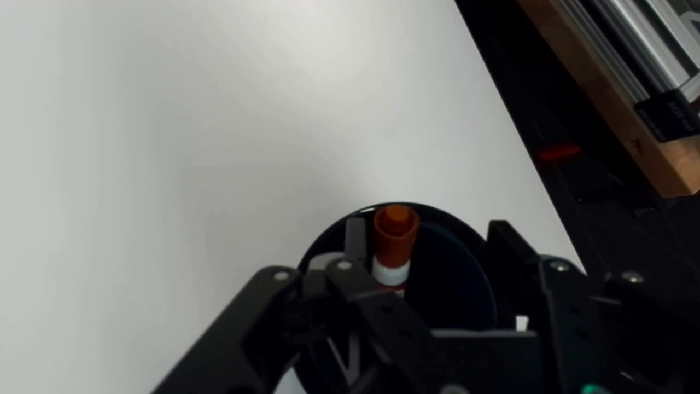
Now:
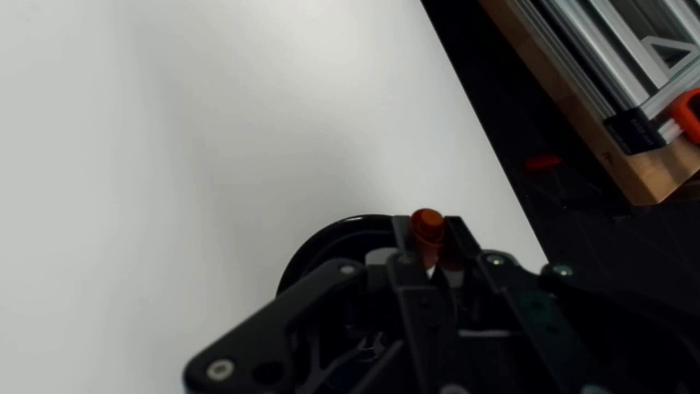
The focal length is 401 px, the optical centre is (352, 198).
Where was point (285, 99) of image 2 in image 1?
[290, 77]
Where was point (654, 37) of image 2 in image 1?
[694, 13]
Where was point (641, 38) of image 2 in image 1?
[680, 14]
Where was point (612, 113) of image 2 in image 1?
[646, 96]
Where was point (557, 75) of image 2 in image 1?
[584, 56]
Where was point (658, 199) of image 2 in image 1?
[692, 190]
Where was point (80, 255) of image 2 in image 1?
[59, 251]
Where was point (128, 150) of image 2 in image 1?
[114, 132]
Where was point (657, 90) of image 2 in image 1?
[697, 70]
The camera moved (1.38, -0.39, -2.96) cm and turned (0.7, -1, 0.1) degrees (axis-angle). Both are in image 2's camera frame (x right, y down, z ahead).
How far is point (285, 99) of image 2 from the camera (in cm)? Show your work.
In image 1: (290, 77)
Lens distortion: small
With the camera's turn undone = (290, 77) rotated by (-0.7, 1, -0.1) degrees = (297, 83)
Disparity in y = 83 - 99 = -16 px
Pixels from centre = 83 - 198 = -115 px
Depth = (focal length × move down - pixels from centre × move ahead) / disparity = (401 × (-0.39) - (-115) × (-2.96)) / (-16) = (-156.39 - 340.4) / (-16) = -496.79 / (-16) = 31.0 cm
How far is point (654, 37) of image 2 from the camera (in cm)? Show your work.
In image 1: (694, 13)
Lens distortion: small
With the camera's turn undone = (694, 13) rotated by (-0.7, 1, -0.1) degrees = (704, 16)
Disparity in x = 704 - 654 = 50 px
Pixels from centre = 704 - 352 = 352 px
Depth = (focal length × move right - pixels from centre × move ahead) / disparity = (401 × 1.38 - 352 × (-2.96)) / 50 = (553.38 - (-1041.92)) / 50 = 1595.3 / 50 = 31.9 cm
